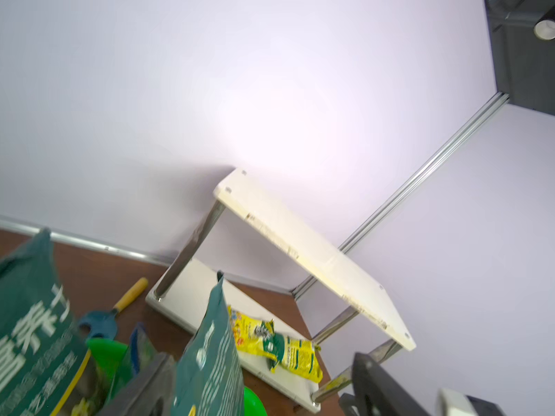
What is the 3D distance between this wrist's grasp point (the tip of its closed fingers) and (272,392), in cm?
60.3

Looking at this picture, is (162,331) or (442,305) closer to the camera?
(162,331)

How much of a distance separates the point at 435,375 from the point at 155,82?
3.139 feet

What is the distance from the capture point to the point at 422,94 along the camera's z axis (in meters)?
0.66

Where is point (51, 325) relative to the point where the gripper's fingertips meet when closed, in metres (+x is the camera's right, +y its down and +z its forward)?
(-0.199, 0.045, 0.099)

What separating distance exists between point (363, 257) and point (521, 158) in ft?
1.65

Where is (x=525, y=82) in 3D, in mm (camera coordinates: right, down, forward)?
(652, -311, 692)

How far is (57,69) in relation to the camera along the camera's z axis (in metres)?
0.35

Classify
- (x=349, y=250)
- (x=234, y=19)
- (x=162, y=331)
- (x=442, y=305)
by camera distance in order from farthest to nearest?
(x=349, y=250) → (x=442, y=305) → (x=162, y=331) → (x=234, y=19)

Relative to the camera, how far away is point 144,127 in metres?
0.44

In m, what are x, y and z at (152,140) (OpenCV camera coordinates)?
(-0.255, -0.128, 0.462)

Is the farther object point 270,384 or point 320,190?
point 320,190

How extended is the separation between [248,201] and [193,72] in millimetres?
241

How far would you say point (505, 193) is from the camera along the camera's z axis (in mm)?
701

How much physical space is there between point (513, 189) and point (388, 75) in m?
0.46

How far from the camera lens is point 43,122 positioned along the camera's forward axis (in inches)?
15.01

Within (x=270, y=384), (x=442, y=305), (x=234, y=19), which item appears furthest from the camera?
(x=442, y=305)

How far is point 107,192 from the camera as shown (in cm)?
48.5

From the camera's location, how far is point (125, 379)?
0.777 feet

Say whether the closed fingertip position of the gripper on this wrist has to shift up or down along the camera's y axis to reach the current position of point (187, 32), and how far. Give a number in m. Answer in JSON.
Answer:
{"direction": "up", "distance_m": 0.328}

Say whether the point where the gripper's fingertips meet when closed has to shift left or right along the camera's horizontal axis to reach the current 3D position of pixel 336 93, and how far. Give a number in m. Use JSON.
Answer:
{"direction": "right", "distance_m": 0.140}

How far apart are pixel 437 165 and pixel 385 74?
0.41 m

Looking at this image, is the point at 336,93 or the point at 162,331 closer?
the point at 162,331

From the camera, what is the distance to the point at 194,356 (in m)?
0.22

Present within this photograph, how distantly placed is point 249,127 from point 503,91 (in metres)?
0.78

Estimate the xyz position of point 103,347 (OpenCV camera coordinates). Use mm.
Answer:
(-259, 195, 318)

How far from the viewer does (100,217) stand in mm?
509
